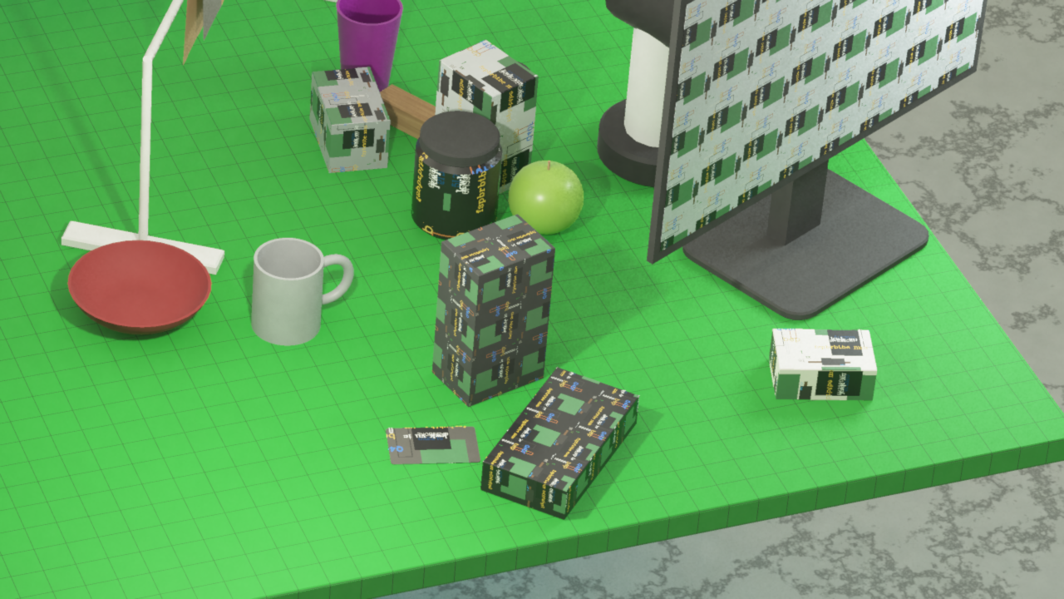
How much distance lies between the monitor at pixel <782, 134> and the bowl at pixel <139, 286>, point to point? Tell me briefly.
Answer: It's about 0.65 m.
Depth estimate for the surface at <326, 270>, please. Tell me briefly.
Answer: About 4.67 m.
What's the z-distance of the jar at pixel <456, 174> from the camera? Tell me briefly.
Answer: The camera is 4.67 m from the jar at pixel <456, 174>.
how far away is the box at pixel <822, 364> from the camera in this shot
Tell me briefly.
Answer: Somewhere near 4.55 m.
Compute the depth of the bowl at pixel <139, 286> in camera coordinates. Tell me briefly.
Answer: Its depth is about 4.63 m.
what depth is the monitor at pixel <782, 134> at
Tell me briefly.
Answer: Maybe 4.62 m.
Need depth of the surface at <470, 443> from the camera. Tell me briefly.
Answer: Around 4.47 m.
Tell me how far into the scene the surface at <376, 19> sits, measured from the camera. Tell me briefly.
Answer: Approximately 4.91 m.
